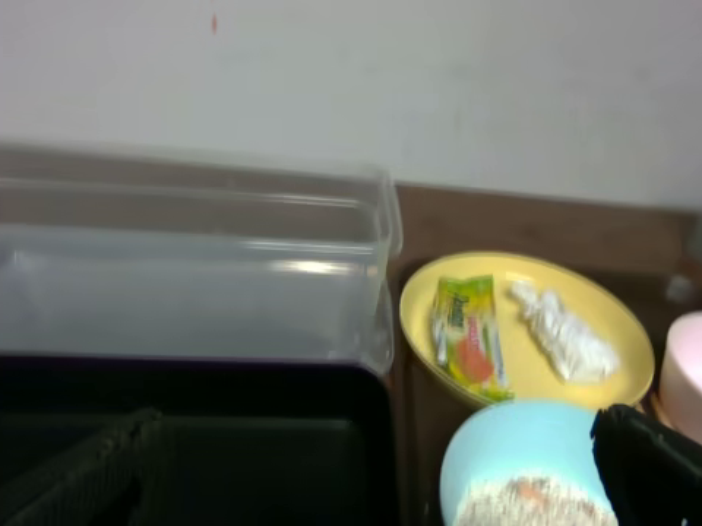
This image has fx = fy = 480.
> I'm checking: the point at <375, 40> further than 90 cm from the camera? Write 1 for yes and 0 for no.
0
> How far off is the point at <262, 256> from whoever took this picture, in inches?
About 16.3 in.
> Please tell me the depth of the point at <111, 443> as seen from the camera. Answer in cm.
7.8 cm from the camera.
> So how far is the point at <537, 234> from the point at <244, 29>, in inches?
That's roughly 15.3 in.
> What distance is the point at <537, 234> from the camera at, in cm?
Depth: 51.4 cm.
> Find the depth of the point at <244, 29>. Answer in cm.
Approximately 52.0 cm.
